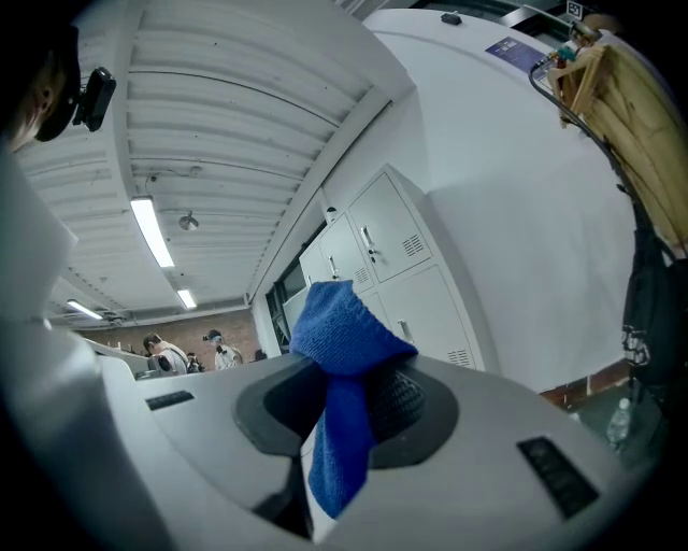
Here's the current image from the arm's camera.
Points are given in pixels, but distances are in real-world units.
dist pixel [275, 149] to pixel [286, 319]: 11 feet
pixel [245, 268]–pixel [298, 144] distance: 9 feet
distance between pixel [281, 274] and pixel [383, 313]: 11 feet
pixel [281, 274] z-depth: 12 feet
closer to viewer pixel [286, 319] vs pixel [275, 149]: Pixel [275, 149]
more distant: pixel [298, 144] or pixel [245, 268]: Pixel [245, 268]
